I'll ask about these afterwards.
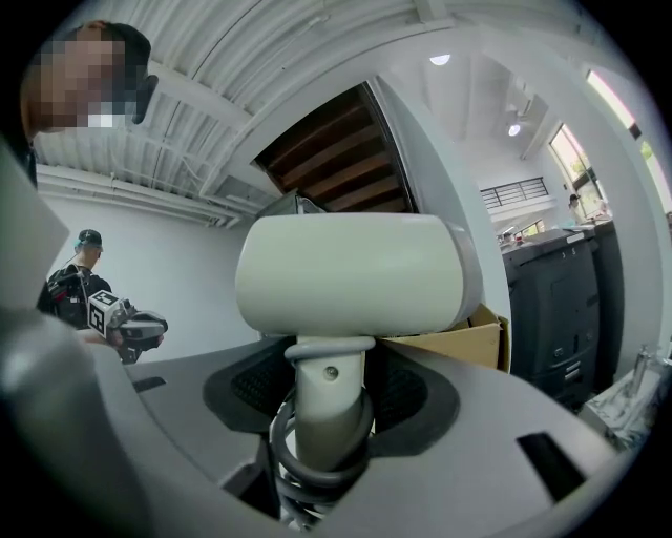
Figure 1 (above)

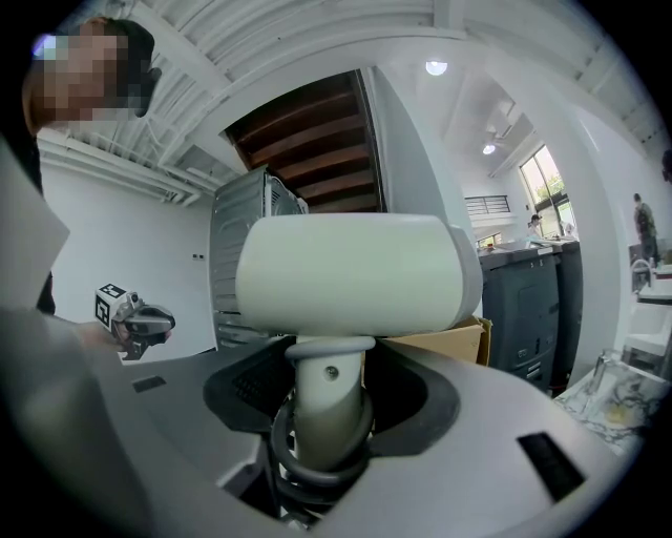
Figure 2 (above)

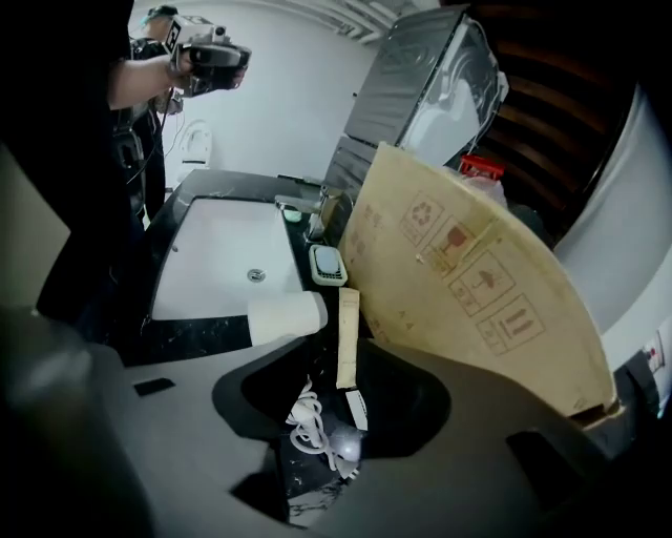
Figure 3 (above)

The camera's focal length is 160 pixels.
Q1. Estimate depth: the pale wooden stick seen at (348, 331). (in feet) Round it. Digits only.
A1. 1

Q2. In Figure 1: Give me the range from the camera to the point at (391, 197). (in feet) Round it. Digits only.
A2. 5

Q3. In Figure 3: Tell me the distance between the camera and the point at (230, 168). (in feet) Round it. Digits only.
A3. 6

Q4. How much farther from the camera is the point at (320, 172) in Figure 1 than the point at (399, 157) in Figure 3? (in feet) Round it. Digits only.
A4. 4

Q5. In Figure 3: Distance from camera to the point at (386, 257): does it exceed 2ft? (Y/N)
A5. N

